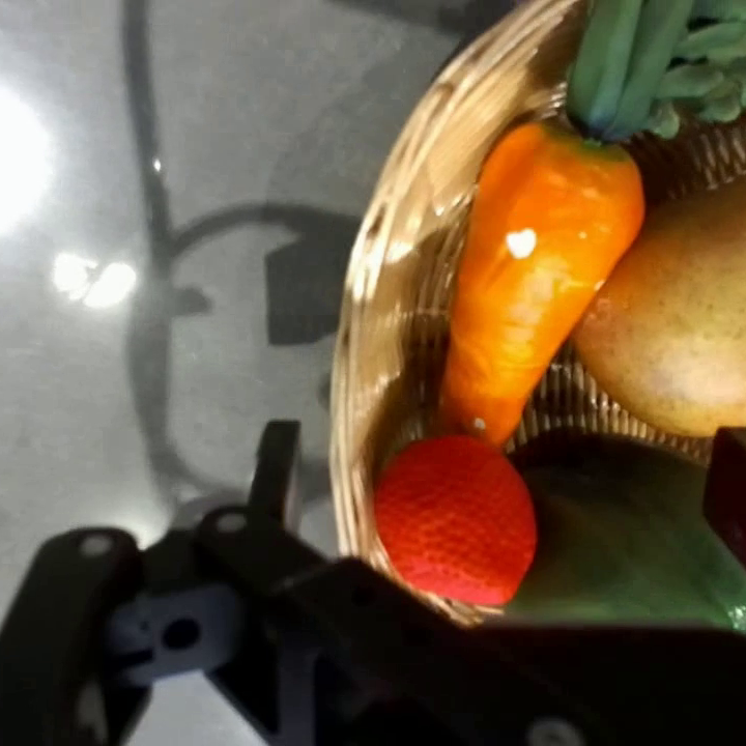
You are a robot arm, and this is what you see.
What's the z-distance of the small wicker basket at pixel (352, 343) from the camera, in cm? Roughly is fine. approximately 18 cm
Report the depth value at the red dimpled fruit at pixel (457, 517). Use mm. approximately 192 mm
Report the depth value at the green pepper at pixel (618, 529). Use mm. approximately 202 mm
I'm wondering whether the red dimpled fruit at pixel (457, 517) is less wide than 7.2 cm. yes
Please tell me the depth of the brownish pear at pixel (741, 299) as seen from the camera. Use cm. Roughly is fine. approximately 19 cm
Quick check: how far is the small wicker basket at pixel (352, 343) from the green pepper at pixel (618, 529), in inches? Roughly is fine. approximately 3 in
